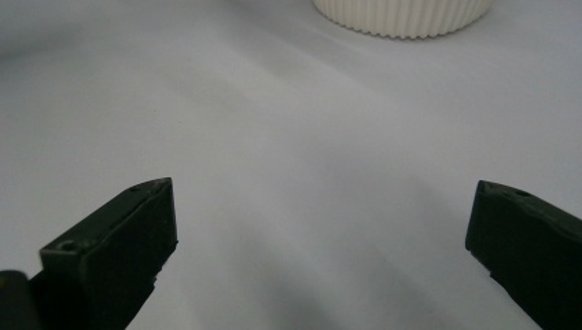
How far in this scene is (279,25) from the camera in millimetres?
260

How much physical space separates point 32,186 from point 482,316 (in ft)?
0.80

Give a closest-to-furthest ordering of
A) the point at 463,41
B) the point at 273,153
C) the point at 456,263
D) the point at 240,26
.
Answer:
the point at 456,263 → the point at 273,153 → the point at 463,41 → the point at 240,26

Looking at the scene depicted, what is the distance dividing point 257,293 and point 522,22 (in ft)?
0.84

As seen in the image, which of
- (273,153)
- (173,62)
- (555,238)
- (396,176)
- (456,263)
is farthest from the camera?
(173,62)

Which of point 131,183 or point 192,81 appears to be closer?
point 131,183

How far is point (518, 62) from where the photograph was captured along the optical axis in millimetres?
189

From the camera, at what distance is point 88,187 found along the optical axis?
175mm

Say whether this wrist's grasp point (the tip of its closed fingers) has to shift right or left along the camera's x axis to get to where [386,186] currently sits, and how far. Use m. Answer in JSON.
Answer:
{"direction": "right", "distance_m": 0.039}

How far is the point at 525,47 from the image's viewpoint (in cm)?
19.7

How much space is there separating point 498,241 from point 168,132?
0.18 meters

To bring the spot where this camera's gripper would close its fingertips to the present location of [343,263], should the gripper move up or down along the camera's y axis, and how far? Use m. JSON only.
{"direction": "down", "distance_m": 0.036}

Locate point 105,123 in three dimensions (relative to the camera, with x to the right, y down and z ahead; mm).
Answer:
(-132, -30, 211)

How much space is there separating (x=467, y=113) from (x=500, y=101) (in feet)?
0.07

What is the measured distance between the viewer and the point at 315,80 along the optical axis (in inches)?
8.13

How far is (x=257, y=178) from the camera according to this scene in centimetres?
16.2

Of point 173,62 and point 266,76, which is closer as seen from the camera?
point 266,76

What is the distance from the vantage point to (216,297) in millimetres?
126

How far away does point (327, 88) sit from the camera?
0.653 ft

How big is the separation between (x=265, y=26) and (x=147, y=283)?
243 millimetres

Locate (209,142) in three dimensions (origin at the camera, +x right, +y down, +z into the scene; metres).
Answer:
(-0.050, -0.014, 0.184)

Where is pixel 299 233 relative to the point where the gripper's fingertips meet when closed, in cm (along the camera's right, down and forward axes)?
(-0.4, 2.5, 2.7)

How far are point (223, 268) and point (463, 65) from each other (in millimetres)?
192

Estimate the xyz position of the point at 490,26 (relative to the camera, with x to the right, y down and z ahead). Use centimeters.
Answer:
(14.7, -10.1, 21.7)

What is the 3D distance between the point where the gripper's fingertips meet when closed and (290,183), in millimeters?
46

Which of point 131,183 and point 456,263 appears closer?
point 456,263

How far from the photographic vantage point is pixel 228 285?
0.13 m
